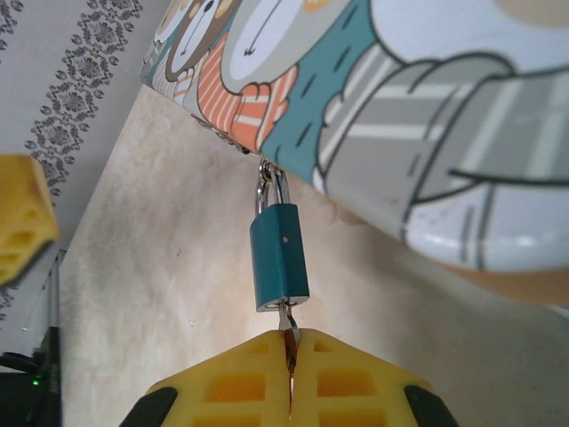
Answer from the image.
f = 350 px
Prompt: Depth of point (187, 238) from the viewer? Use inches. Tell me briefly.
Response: The camera is 9.3 in from point (187, 238).

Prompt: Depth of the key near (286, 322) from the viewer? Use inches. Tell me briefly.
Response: The camera is 3.5 in from the key near (286, 322).

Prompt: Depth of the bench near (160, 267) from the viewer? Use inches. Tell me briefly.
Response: The camera is 10.0 in from the bench near (160, 267).

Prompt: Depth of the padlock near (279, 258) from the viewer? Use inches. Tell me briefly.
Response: The camera is 3.4 in from the padlock near (279, 258).

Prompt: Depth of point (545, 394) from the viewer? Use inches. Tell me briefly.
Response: The camera is 3.0 in from point (545, 394).

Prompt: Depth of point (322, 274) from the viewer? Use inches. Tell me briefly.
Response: The camera is 5.3 in from point (322, 274).

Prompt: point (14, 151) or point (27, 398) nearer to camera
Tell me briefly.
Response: That's point (27, 398).

